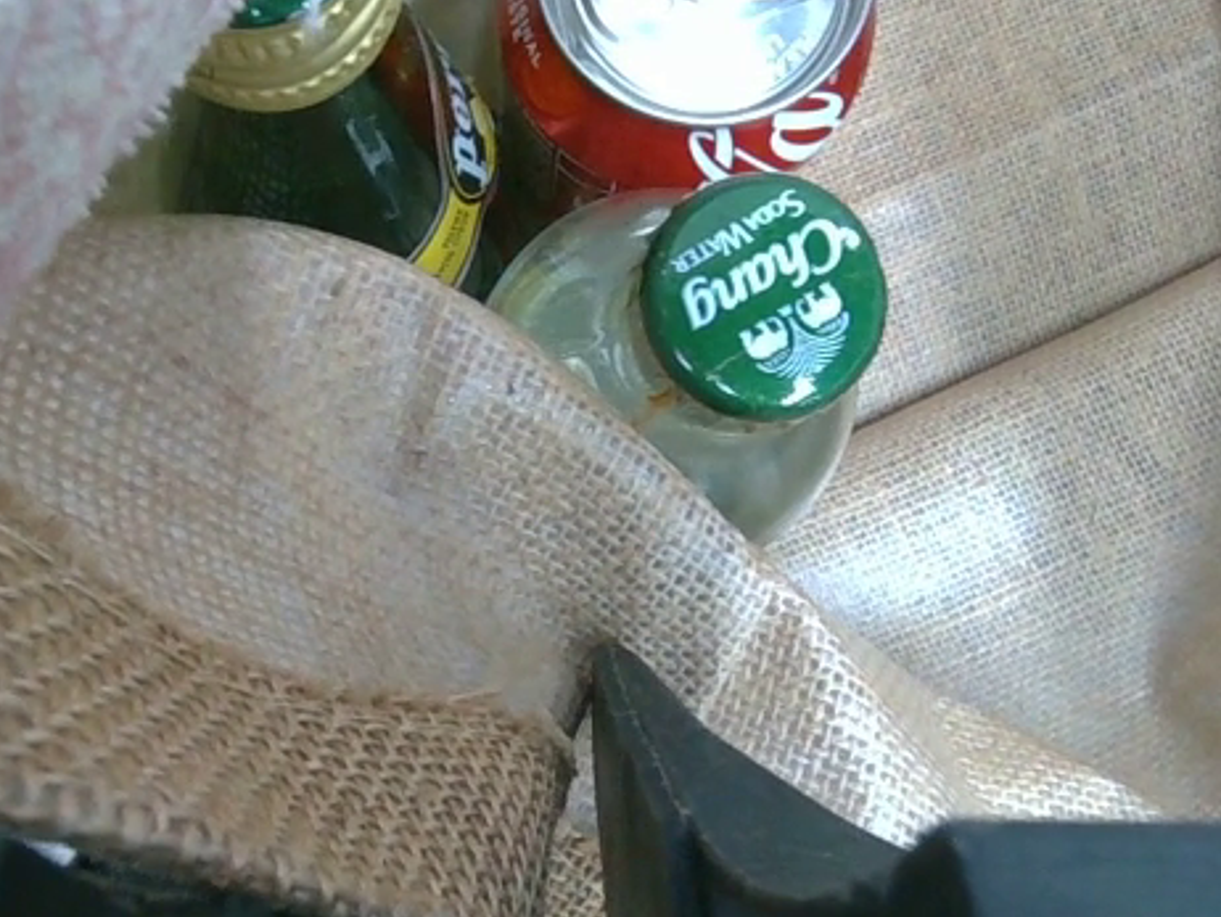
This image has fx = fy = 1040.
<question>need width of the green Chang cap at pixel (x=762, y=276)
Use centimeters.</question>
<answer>3.5 centimeters</answer>
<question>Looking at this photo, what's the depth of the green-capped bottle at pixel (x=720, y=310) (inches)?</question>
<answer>5.8 inches</answer>
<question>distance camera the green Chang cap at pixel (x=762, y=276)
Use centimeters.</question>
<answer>14.8 centimeters</answer>
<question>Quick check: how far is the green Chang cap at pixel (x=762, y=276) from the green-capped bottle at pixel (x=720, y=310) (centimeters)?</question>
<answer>0.8 centimeters</answer>
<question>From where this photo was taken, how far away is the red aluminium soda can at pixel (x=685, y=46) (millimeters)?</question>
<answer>157 millimeters</answer>
